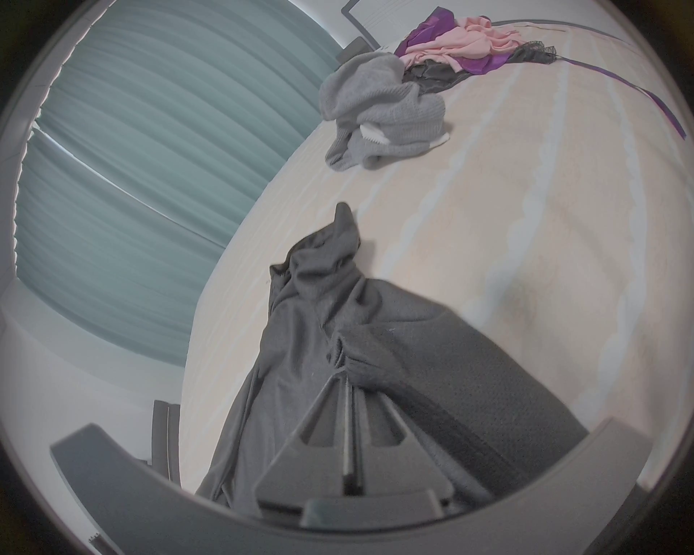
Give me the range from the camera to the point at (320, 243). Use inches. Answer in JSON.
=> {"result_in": 7.7}
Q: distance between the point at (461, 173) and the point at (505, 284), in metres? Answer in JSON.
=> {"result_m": 0.103}
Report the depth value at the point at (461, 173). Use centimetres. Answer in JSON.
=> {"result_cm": 13.0}
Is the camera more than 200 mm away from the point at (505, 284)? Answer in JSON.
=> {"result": false}
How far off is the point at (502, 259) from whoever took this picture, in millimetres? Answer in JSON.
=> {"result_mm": 89}
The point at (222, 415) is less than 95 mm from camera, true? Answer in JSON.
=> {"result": false}
